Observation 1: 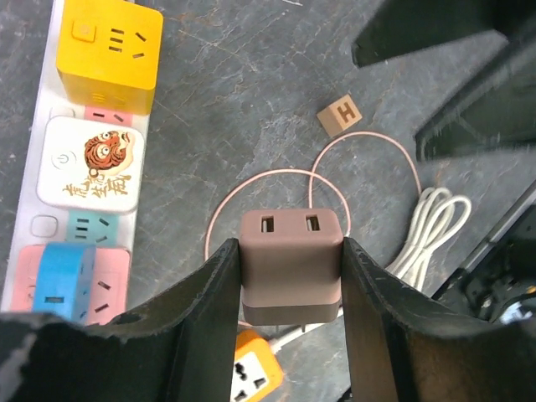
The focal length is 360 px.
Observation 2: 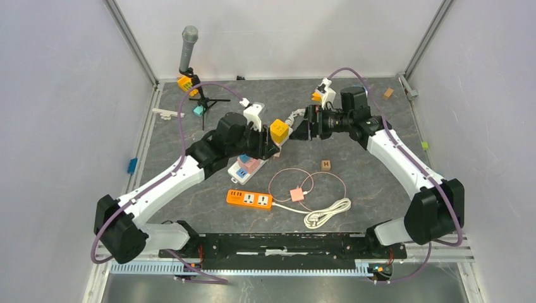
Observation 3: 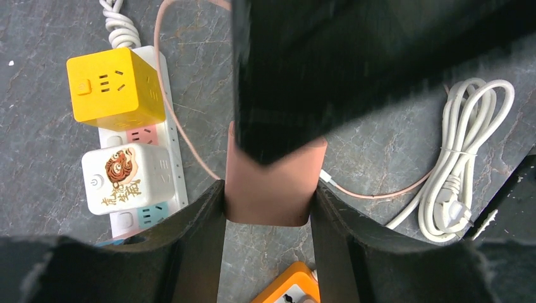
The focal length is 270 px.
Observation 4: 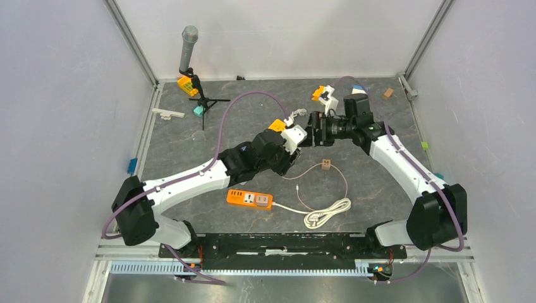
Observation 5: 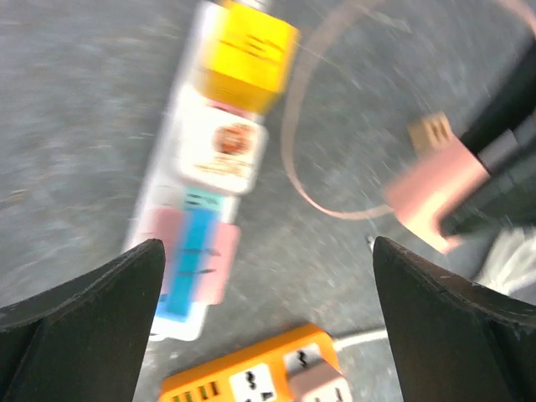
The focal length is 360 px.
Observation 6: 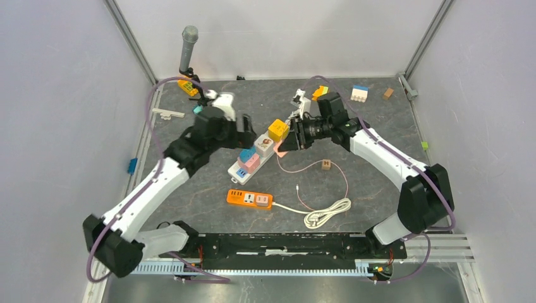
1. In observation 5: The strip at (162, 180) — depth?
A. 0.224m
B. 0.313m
B
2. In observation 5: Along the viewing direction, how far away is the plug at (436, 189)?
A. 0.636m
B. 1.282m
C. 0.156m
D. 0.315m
C
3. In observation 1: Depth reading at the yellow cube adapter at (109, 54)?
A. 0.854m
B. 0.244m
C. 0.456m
B
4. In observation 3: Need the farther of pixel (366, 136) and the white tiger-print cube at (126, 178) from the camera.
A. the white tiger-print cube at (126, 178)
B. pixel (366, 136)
B
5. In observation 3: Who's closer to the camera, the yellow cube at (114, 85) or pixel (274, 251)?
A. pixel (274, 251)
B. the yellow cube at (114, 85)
B
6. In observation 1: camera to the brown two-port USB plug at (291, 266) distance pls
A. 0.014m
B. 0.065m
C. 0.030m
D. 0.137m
D
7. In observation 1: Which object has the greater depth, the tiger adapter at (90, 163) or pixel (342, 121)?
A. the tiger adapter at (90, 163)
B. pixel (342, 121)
B
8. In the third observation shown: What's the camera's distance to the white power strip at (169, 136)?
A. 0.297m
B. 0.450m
A
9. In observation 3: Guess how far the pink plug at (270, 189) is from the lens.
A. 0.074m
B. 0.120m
B
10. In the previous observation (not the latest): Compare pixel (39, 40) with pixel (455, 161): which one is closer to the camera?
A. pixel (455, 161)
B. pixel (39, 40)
A
